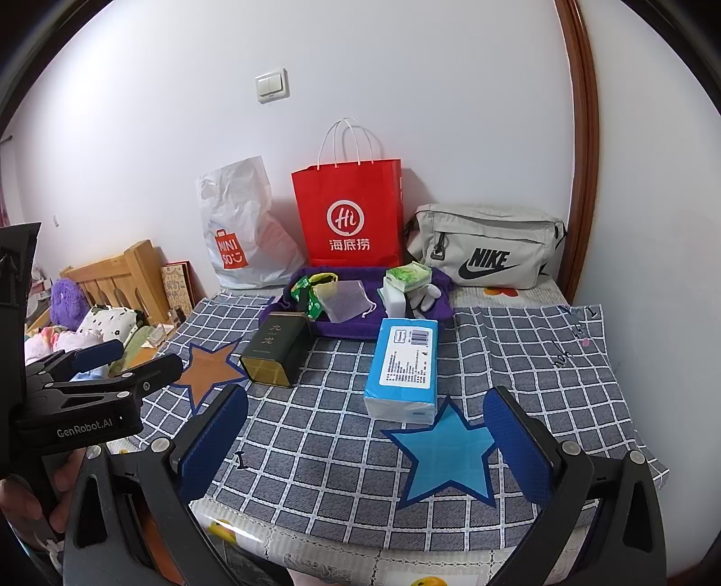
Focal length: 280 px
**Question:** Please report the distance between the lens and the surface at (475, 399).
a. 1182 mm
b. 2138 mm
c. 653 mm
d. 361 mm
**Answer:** d

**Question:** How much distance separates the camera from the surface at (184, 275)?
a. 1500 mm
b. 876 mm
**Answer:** b

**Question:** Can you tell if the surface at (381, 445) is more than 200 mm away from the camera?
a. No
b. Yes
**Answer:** b

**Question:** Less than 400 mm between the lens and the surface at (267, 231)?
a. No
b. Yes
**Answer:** a

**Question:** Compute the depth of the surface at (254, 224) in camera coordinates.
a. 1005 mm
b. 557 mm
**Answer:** b

